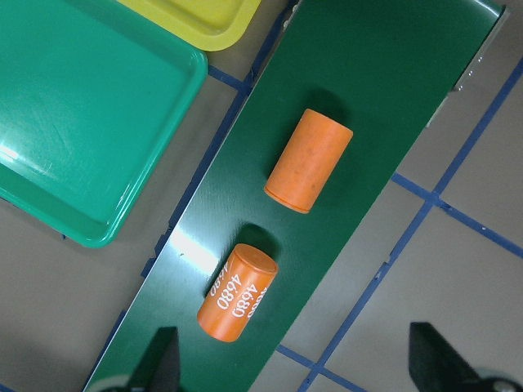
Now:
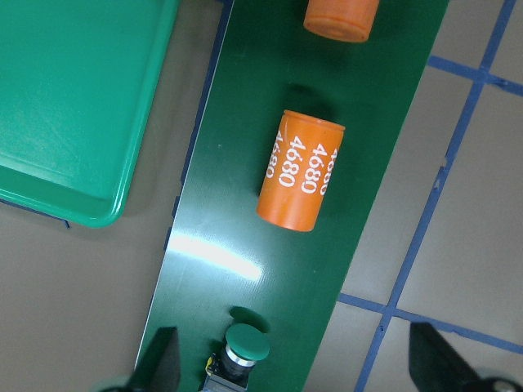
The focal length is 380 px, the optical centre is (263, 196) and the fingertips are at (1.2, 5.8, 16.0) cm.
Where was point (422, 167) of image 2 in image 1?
[369, 259]
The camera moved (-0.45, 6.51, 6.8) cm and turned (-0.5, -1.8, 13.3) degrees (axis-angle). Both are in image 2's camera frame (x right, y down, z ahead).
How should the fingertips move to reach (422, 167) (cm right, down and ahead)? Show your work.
Same point in image 1: (369, 259)
Lens distortion: small
Without the rotation = (369, 259) rotated by (0.5, 1.8, -13.3) degrees = (393, 229)
Parallax in y = 229 - 167 = 62 px
Pixels from centre = 229 - 196 = 33 px
Depth = (focal length * move down - pixels from centre * move ahead) / parallax = (380 * 6.51 - 33 * 6.8) / 62 = (2473.8 - 224.4) / 62 = 2249.4 / 62 = 36.3 cm
Right of the camera = (x - centre x) * depth / focal length = (422 - 263) * 36.3 / 380 = 15.2 cm
Down from the camera = (y - centre y) * depth / focal length = (167 - 196) * 36.3 / 380 = -2.8 cm
Offset = (right, down, depth) - fingertips = (15.2, -2.8, 36.3) - (1.2, 5.8, 16.0) = (14.0, -8.6, 20.3) cm
Between the fingers? no
